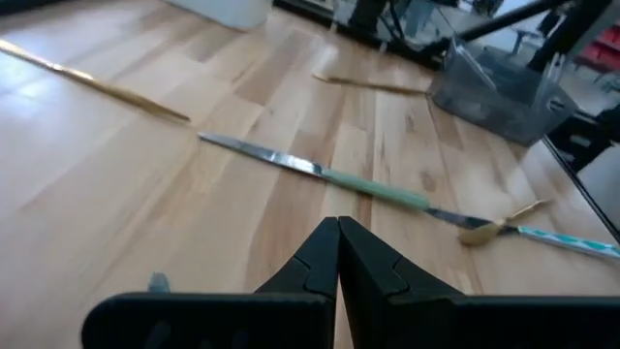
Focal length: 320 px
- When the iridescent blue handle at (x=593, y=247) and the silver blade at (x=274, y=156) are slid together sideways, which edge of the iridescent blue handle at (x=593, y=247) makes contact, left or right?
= left
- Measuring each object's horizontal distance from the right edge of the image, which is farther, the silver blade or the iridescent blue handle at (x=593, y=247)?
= the silver blade
